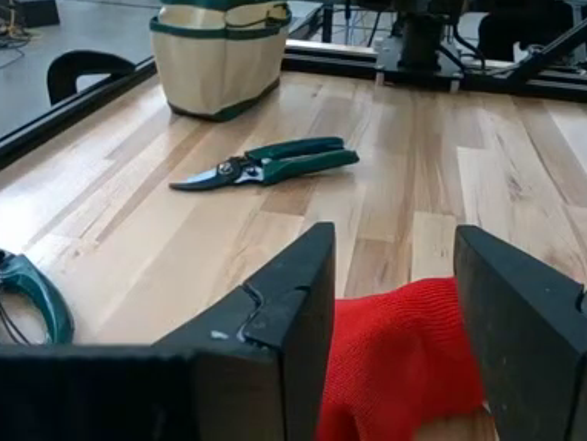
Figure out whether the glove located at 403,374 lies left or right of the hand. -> Right, judging by the image.
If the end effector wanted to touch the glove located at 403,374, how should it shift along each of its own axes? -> You'd move 1.3 cm right, 10.2 cm down and 7.6 cm forward.
